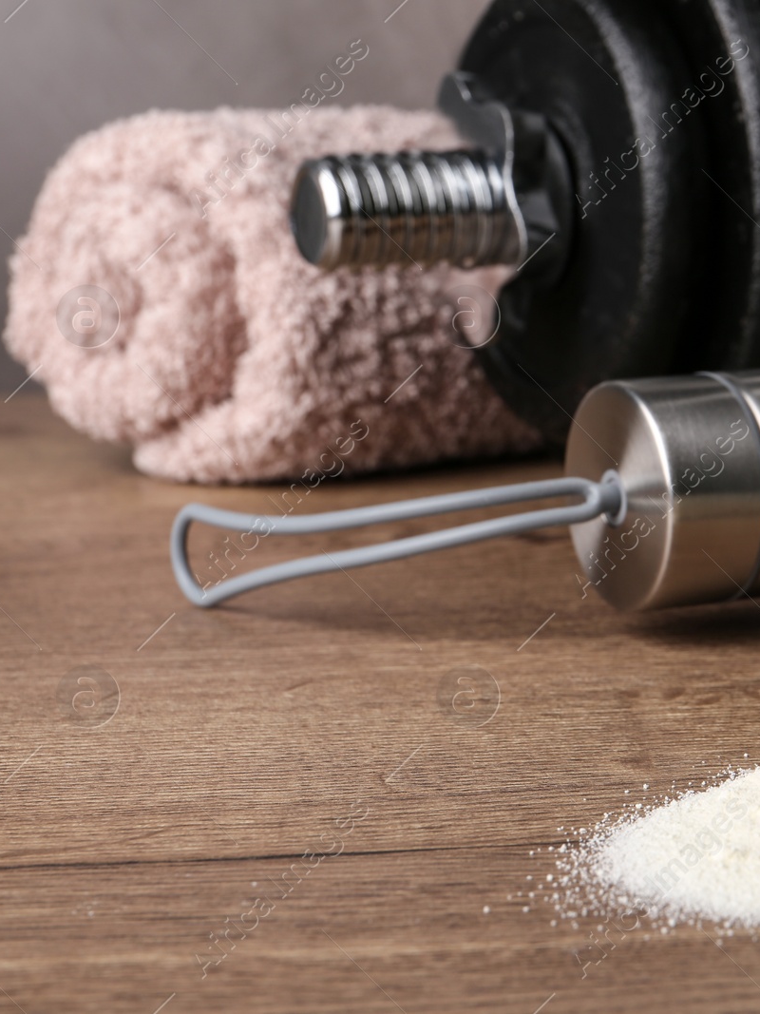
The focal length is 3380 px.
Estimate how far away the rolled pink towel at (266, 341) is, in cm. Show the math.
Opposite edges: (10, 274), (501, 274)
Physical size: about 12.0 cm
Size in pixels = 501 - 10 = 491 px
Depth = focal length * physical size / size in pixels = 3380 * 12.0 / 491 = 82.6 cm
